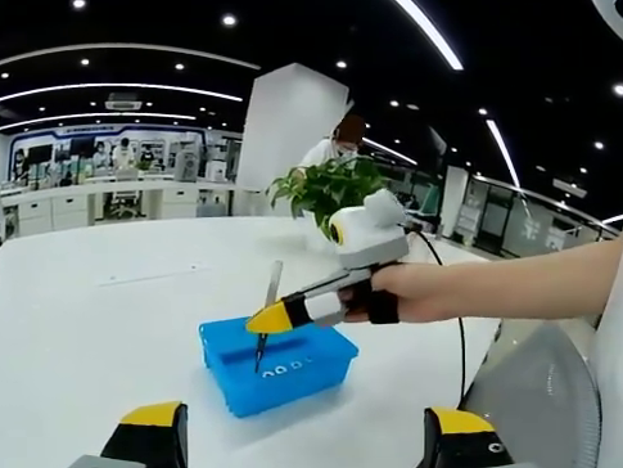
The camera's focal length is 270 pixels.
Q: how about the surface at (298, 408), is it farther than 52cm from the camera
A: no
Q: between the surface at (369, 228) and the surface at (126, 253) which is further from camera
A: the surface at (126, 253)
Q: Say the depth of the surface at (212, 145).
A: 522.0cm
Q: How far into the scene is the surface at (388, 355), counting from the camera?
A: 38.3cm
Q: Say which is more distant from the camera: the surface at (284, 255) or the surface at (266, 140).
A: the surface at (266, 140)
Q: In the actual world, the surface at (298, 408) is how far from the surface at (266, 140)?
A: 306.7cm
Q: The surface at (369, 228) to the surface at (284, 255), how far?
A: 55.2cm
